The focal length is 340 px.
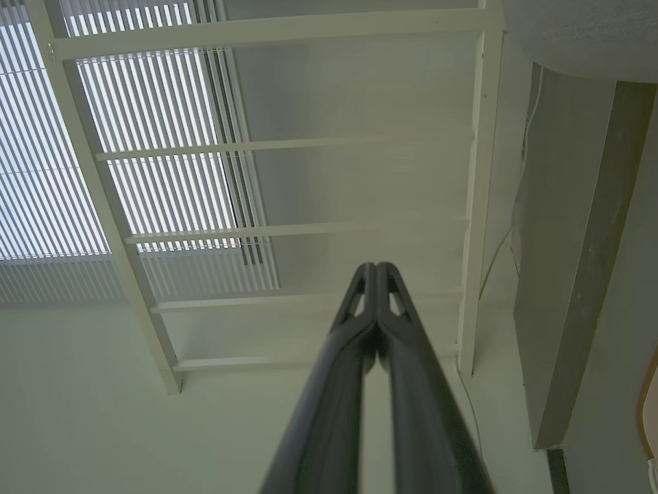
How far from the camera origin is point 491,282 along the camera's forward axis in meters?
1.027

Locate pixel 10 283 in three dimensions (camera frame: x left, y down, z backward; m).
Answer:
(1.067, 0.123, -1.201)

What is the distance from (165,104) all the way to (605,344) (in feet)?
3.778

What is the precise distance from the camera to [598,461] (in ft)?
2.172

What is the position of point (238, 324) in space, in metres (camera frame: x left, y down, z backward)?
(0.274, 0.239, -1.062)

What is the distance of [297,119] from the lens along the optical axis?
92.7 cm

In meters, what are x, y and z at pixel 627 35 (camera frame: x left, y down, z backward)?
(-0.211, -0.151, -0.208)

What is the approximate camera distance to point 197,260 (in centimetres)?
108.9

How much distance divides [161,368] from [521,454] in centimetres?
104.7

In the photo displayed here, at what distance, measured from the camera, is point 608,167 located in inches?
22.10

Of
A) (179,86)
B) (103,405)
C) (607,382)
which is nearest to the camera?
(607,382)

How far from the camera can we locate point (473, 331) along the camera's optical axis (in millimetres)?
881

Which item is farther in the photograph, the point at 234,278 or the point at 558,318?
the point at 234,278

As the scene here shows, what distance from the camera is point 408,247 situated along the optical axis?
1.041 meters

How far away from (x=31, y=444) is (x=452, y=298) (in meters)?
1.326

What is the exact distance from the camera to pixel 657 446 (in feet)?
1.193

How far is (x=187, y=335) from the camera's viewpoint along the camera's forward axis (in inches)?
42.09

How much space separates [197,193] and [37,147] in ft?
1.559

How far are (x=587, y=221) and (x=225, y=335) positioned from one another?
99.1cm

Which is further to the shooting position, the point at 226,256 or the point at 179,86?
the point at 226,256

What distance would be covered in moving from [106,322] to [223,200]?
588 millimetres

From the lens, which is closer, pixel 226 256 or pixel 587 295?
pixel 587 295

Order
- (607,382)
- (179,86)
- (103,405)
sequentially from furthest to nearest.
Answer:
1. (103,405)
2. (179,86)
3. (607,382)
